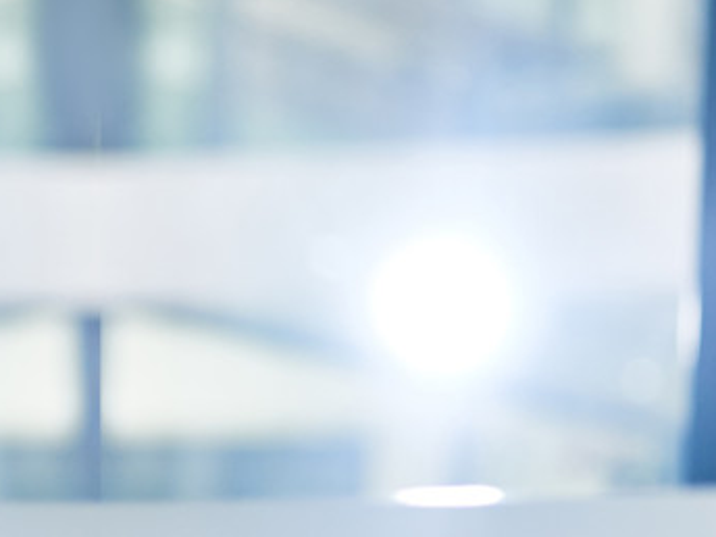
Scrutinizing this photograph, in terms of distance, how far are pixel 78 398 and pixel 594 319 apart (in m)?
1.59

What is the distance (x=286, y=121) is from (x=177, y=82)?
46 centimetres

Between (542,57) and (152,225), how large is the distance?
2.39 feet

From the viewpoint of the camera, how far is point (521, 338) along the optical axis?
3.52 meters

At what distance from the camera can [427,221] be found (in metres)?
3.56

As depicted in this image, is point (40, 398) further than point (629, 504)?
Yes

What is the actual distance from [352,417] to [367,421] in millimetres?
29

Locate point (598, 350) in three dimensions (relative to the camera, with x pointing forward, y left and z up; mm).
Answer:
(3479, -406, -140)

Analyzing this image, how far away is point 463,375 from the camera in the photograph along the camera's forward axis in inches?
132

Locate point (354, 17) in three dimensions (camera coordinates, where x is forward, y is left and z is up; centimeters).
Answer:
(318, 1, 38)

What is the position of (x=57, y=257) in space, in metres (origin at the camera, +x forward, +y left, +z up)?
(2.05, 0.30, 0.01)

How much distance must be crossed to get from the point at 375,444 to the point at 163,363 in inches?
23.1

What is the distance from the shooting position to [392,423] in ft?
10.8

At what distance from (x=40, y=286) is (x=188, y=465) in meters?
0.85

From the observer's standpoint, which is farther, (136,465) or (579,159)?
(579,159)

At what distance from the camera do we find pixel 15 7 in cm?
213

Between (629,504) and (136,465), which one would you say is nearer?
(629,504)

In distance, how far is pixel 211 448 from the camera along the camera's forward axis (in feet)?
9.73

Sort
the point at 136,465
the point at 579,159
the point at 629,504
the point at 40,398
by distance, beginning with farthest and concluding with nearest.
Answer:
1. the point at 579,159
2. the point at 136,465
3. the point at 40,398
4. the point at 629,504

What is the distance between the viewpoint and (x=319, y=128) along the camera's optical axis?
333 cm

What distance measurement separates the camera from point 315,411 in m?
3.19

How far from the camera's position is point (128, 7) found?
91.1 inches

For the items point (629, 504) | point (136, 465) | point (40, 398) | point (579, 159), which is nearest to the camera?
point (629, 504)
